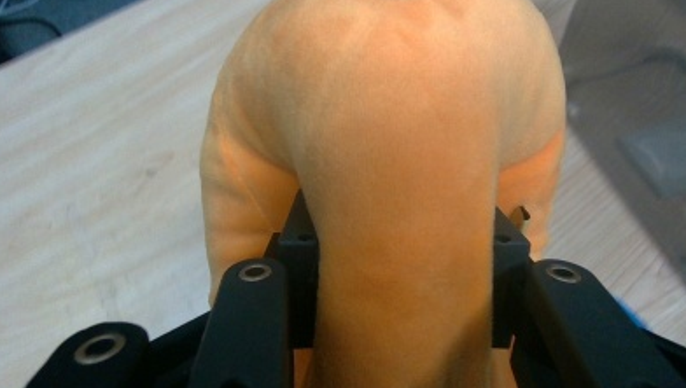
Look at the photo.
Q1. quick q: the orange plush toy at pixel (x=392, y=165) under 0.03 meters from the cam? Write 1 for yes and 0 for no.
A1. 0

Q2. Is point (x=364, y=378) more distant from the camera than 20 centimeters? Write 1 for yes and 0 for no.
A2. 0

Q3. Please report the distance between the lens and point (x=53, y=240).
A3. It's about 27.9 centimeters away.

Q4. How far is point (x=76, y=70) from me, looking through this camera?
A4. 35.8 centimeters or so.

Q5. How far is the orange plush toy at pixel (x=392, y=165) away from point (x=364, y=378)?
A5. It comes to 4.1 centimeters.

